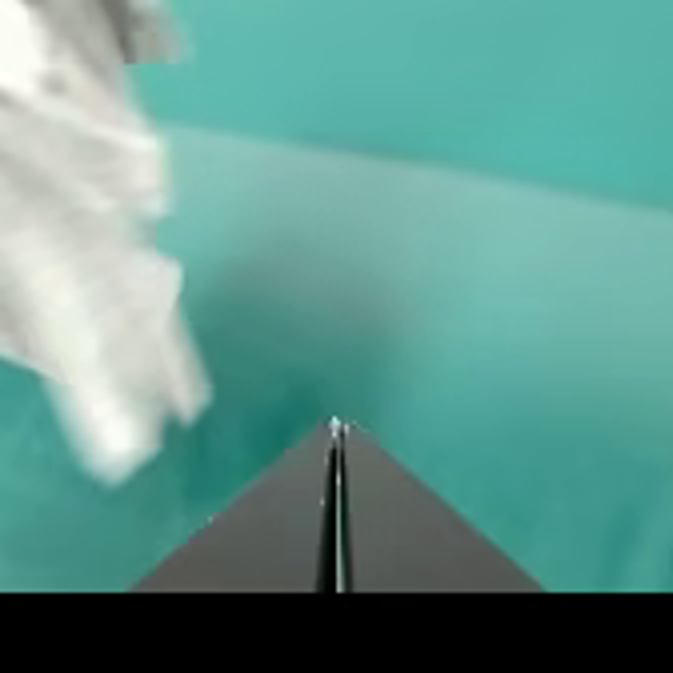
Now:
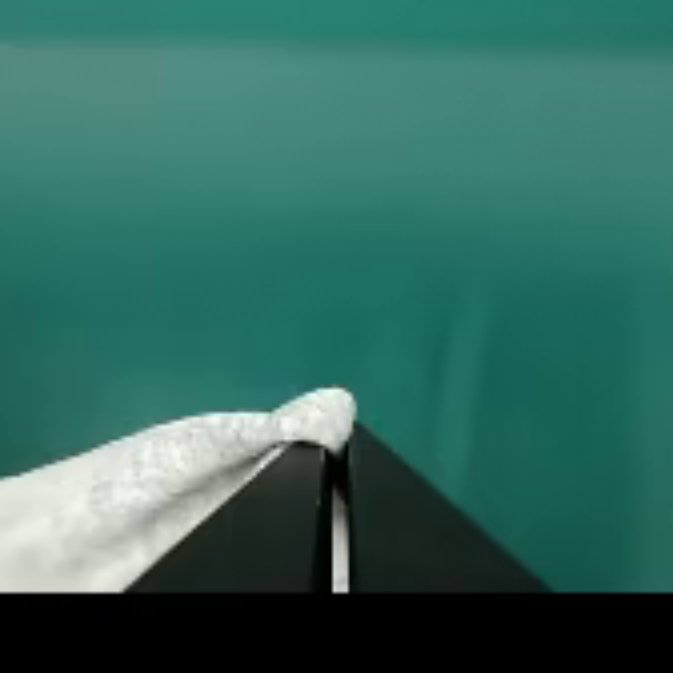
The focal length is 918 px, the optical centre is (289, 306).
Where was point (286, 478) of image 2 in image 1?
on the gripper
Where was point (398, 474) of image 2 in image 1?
on the gripper
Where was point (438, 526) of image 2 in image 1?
on the gripper
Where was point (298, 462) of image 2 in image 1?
on the gripper
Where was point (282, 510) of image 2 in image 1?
on the gripper
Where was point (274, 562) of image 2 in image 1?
on the gripper
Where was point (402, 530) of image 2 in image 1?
on the gripper
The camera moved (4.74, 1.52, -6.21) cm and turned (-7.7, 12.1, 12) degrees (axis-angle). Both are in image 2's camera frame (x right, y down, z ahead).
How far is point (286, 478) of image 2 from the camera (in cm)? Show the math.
Match in image 1: it moves with the camera, so can't triangulate
Depth ≈ 13.9 cm
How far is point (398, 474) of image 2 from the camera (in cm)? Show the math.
Match in image 1: it moves with the camera, so can't triangulate
Depth ≈ 14.1 cm
